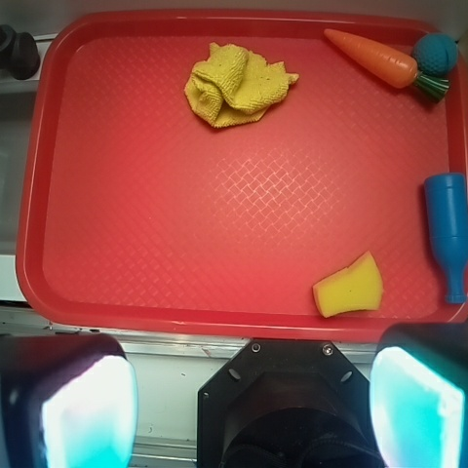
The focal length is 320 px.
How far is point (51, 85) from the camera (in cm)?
29.9
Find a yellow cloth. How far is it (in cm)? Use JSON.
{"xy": [255, 87], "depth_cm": 28.8}
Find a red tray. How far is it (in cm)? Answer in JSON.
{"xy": [167, 223], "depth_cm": 29.2}
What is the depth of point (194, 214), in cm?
29.3
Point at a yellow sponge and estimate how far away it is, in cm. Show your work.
Position in the image: (353, 288)
Endpoints: (320, 312), (380, 275)
Size in the image = √((380 − 320)² + (312 − 275)²) = 70 px
Physical size ≈ 6.1 cm
Distance = focal length × physical size / size in the image = 320 × 6.1 / 70 = 27.9 cm
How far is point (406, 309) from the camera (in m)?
0.278
